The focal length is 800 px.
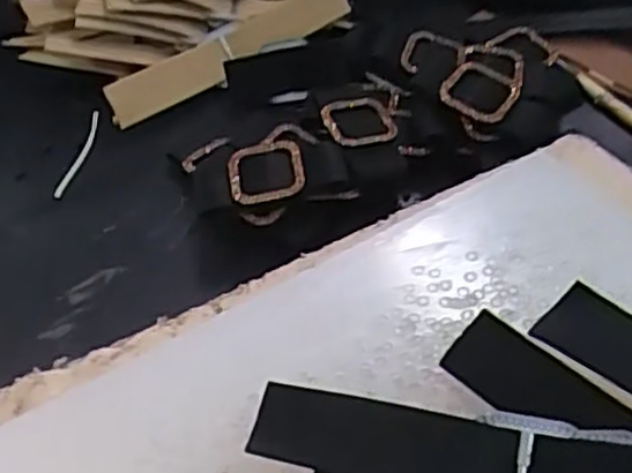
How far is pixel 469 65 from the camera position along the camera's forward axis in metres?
0.343

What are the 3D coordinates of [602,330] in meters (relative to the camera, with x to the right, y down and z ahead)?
(0.074, 0.024, 0.207)

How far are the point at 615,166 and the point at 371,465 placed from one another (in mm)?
169

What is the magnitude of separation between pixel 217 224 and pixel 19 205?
105 mm

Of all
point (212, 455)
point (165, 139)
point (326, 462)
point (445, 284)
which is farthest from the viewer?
point (165, 139)

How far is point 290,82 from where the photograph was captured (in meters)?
0.384

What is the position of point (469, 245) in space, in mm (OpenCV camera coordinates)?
(48, 3, 248)

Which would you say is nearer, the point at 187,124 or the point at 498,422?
the point at 498,422

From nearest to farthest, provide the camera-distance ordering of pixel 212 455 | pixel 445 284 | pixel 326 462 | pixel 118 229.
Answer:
pixel 326 462
pixel 212 455
pixel 445 284
pixel 118 229

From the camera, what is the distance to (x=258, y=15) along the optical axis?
0.414 m

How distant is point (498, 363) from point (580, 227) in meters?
0.066

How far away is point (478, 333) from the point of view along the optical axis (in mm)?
214

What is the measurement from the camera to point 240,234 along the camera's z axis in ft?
1.017

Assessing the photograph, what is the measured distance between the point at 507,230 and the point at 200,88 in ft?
0.660

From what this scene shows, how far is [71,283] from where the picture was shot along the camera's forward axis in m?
0.316

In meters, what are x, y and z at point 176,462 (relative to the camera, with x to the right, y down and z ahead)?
(-0.036, 0.058, 0.206)

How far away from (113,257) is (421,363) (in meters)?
0.155

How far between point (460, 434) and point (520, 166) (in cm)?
12.2

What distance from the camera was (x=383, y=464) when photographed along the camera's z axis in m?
0.181

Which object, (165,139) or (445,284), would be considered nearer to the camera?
(445,284)

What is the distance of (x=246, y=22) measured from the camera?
0.412 metres

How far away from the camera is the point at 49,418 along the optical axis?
223 mm
